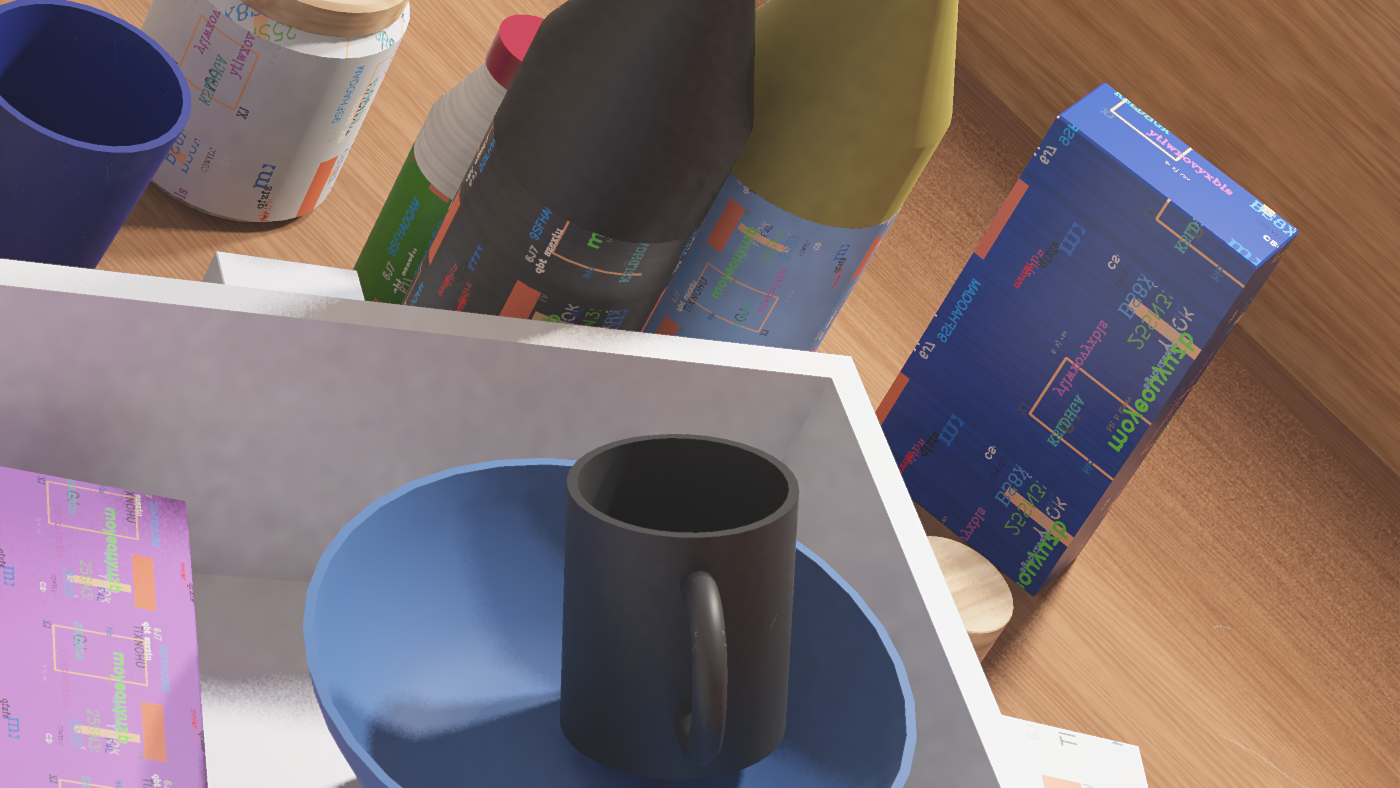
<question>Depth of the box at column 1075, row 335 from the viewer? Use m.</question>
<answer>1.38</answer>
<question>Which has the larger depth value, the mug at column 677, row 605 or the spot at column 1067, row 343?</question>
<answer>spot at column 1067, row 343</answer>
<question>depth of the spot at column 784, row 755
Use m.</question>
<answer>1.16</answer>
